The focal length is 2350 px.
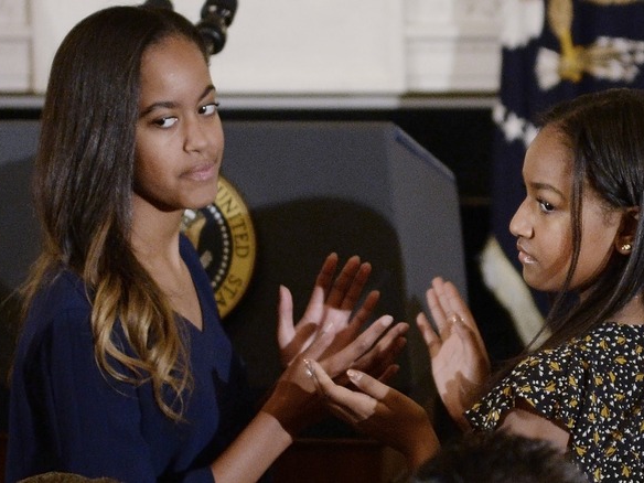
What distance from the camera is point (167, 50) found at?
3299mm

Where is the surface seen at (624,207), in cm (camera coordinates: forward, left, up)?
(304, -39, 4)

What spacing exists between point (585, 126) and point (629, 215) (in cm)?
14

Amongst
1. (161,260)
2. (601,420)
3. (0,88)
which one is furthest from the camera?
(0,88)

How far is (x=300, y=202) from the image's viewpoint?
4.13 metres

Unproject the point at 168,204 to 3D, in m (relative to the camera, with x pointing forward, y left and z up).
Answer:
(3.44, 0.22, 0.05)

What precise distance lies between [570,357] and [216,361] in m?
0.82

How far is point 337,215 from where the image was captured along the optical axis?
13.5 feet

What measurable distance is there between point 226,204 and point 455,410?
0.81m

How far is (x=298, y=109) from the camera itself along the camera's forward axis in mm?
7239

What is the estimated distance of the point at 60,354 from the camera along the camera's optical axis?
9.98 feet

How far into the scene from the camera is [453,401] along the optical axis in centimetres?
353

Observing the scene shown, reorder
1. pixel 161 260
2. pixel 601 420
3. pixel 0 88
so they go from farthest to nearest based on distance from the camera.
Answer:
1. pixel 0 88
2. pixel 161 260
3. pixel 601 420

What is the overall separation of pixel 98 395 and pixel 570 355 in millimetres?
620

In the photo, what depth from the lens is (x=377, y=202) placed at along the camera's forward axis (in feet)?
13.3

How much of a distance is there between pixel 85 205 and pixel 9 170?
1.05 m

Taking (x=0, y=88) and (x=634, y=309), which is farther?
(x=0, y=88)

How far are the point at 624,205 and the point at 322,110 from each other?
422cm

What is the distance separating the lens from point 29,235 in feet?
14.0

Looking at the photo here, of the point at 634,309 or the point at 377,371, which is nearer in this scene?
the point at 634,309

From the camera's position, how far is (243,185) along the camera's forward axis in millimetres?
4177

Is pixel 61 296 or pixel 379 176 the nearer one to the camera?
pixel 61 296

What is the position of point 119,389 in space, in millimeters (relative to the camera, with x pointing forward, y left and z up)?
(3088, 265, -194)
